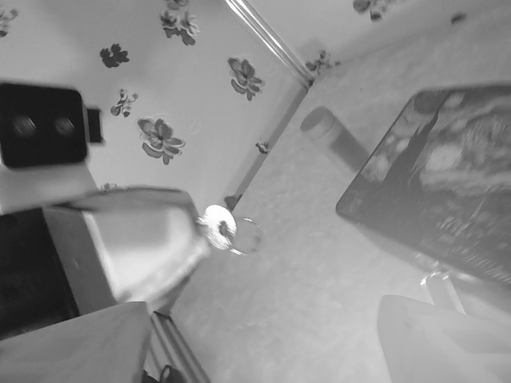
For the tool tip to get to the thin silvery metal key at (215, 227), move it 18mm to the left, 11mm up and 33mm forward.
